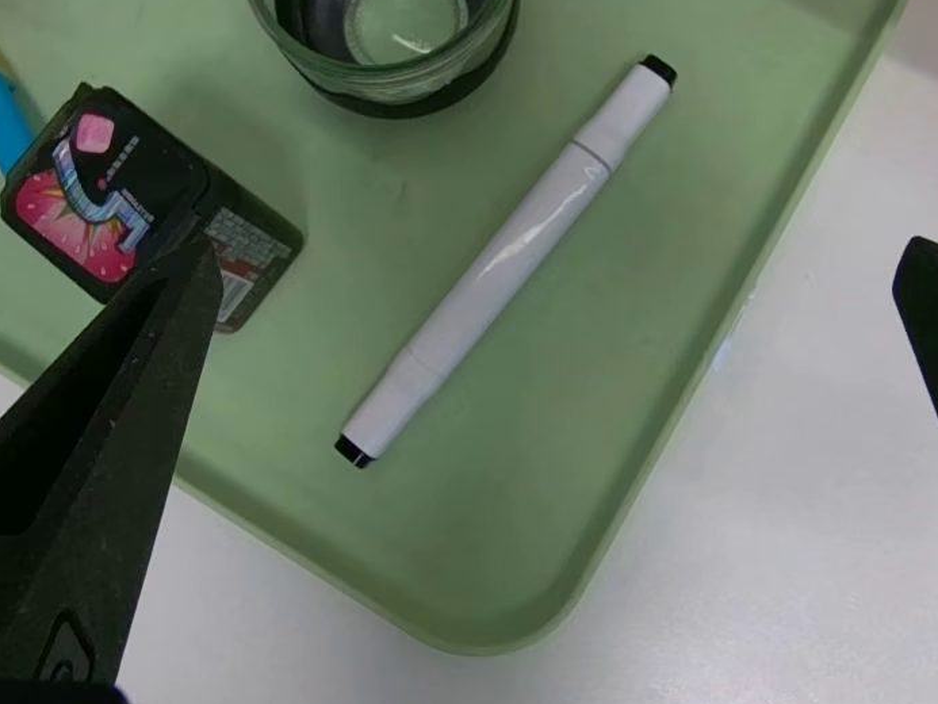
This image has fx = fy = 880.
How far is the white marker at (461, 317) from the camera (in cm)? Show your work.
Real span ~ 15.4 cm
Opposite edges: (348, 459), (666, 64)
Span in pixels = sqrt((666 - 348)**2 + (459 - 64)**2) = 507 px
Depth = focal length * real span / span in pixels = 880 * 15.4 / 507 = 26.7 cm
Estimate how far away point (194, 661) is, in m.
0.27
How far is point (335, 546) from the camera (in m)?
0.27
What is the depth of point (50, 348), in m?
0.29
